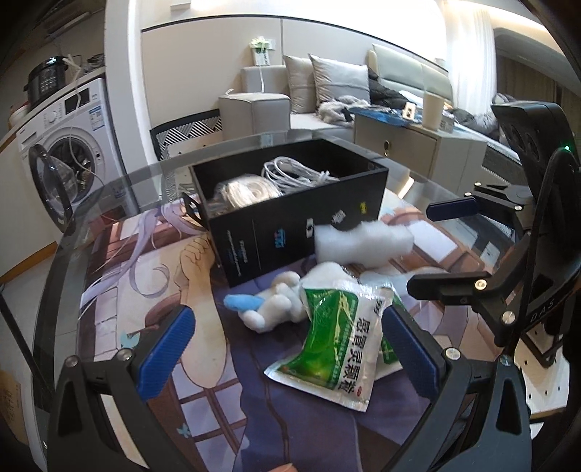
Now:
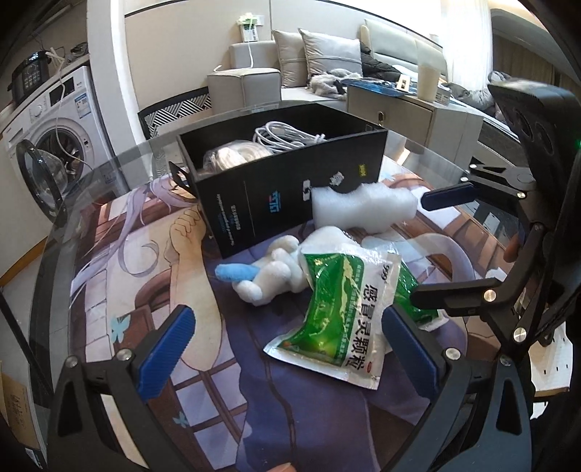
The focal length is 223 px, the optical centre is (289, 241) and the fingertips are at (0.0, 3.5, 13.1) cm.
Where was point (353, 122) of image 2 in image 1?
[357, 158]
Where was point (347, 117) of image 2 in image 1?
[351, 154]
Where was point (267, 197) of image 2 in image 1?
[273, 234]
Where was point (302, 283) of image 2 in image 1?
[301, 315]
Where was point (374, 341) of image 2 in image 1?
[365, 369]
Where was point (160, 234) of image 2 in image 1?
[170, 259]
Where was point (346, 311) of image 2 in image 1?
[340, 340]
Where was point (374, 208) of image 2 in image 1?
[372, 246]
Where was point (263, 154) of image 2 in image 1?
[270, 190]
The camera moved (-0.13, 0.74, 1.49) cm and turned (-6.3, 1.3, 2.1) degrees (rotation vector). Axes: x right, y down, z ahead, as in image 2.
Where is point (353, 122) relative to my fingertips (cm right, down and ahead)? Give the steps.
In image 1: (357, 158)
Lens distortion: too large to triangulate
Depth by eye ≈ 20.8 cm
Right of the camera ≈ 7.0 cm
Down from the camera ≈ -12.8 cm
Offset = (right, down, depth) - fingertips = (7.0, -12.8, 20.8) - (0.0, 3.5, 13.1) = (7.0, -16.3, 7.7) cm
Between the fingers? no
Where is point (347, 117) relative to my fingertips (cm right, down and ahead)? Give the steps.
In image 1: (351, 154)
Lens distortion: too large to triangulate
Depth by eye ≈ 21.2 cm
Right of the camera ≈ 6.4 cm
Down from the camera ≈ -13.7 cm
Offset = (right, down, depth) - fingertips = (6.4, -13.7, 21.2) - (0.0, 3.5, 13.1) = (6.4, -17.2, 8.1) cm
Between the fingers? no
